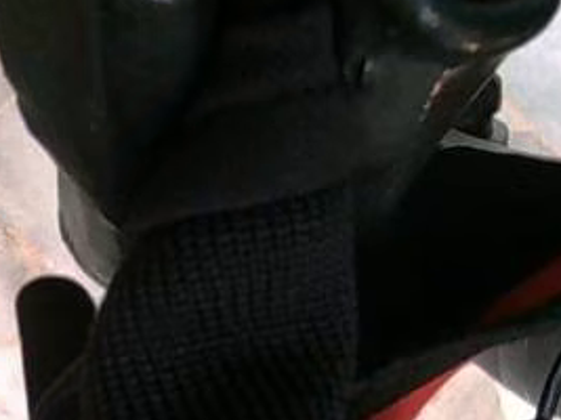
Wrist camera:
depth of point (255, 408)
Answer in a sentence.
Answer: Measured from the camera, point (255, 408) is 5.9 cm away.
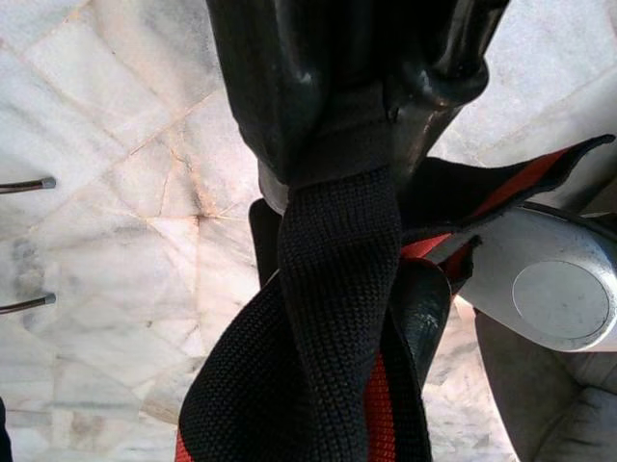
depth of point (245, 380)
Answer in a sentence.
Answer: Measured from the camera, point (245, 380) is 6.4 cm away.
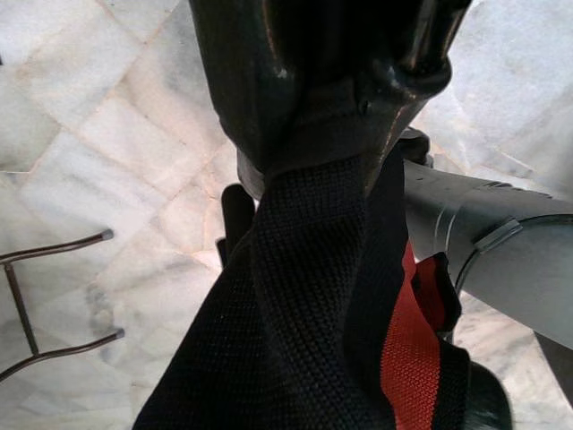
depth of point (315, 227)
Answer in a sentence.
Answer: Measured from the camera, point (315, 227) is 6.1 cm away.
